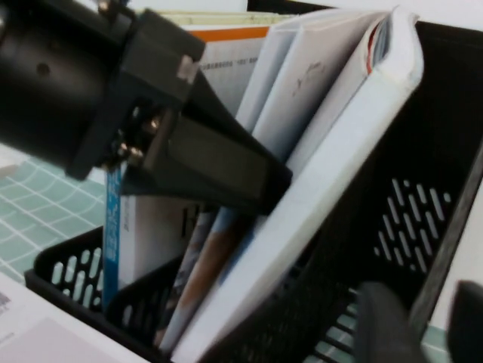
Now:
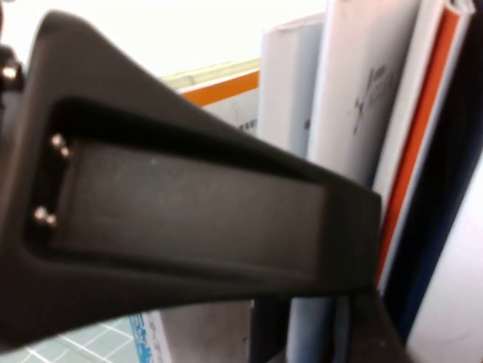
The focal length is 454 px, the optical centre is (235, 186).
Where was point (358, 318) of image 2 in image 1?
on the gripper
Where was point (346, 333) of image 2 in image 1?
on the gripper
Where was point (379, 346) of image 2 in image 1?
on the gripper
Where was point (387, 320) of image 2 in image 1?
on the gripper
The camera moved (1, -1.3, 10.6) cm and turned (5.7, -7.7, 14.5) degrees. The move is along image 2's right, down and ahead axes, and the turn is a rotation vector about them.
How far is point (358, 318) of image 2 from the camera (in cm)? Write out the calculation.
Match in image 1: it moves with the camera, so can't triangulate
Estimated depth ≈ 9.0 cm
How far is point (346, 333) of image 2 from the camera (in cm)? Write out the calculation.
Match in image 1: it moves with the camera, so can't triangulate
Estimated depth ≈ 8.7 cm
